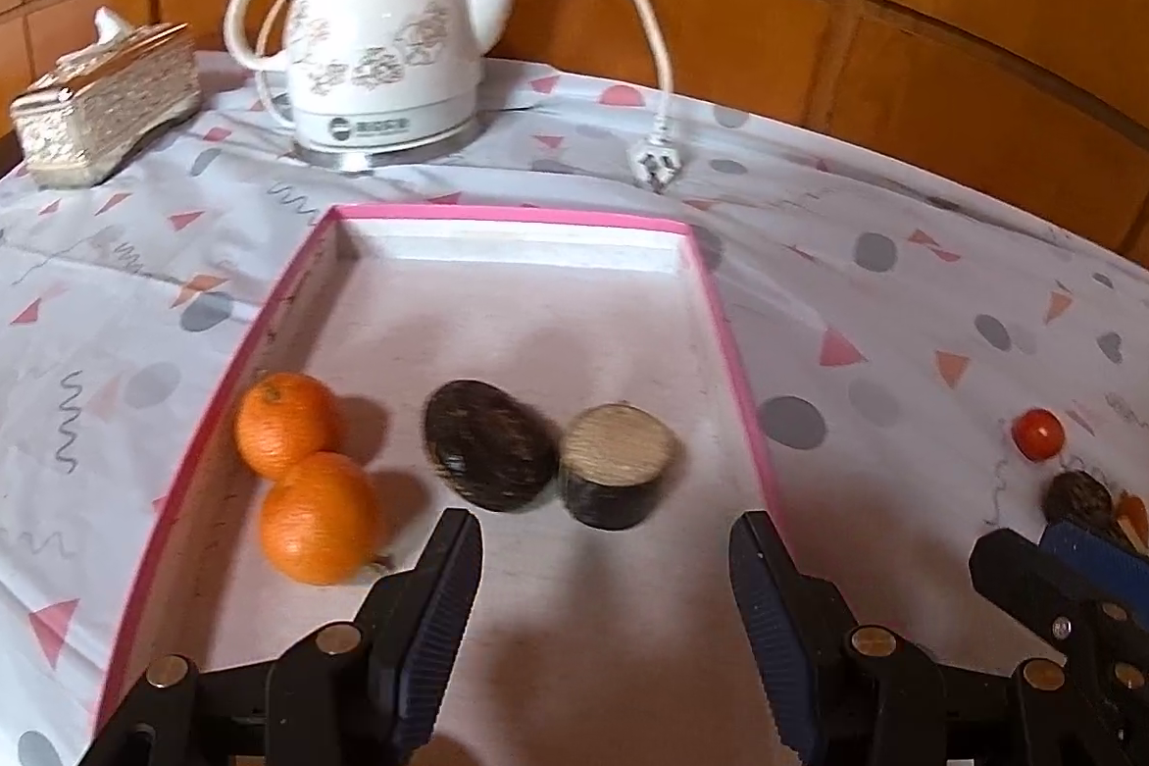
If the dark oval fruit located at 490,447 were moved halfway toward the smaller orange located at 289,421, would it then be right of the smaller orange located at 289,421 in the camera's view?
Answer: yes
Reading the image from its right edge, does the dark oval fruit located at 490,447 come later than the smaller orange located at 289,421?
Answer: no
